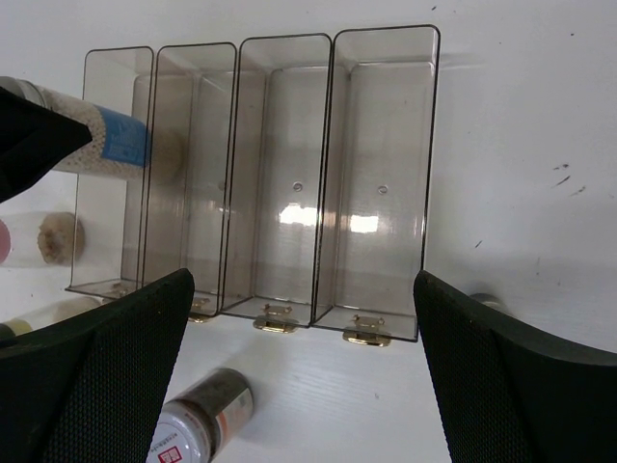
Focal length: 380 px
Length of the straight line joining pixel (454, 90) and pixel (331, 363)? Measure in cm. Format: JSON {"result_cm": 26.4}
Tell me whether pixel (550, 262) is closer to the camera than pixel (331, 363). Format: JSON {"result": true}
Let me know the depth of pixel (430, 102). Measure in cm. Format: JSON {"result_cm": 32.3}
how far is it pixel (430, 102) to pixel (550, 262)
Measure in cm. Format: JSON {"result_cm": 16.4}
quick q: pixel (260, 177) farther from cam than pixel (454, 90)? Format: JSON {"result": true}
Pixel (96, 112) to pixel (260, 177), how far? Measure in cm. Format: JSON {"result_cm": 14.5}
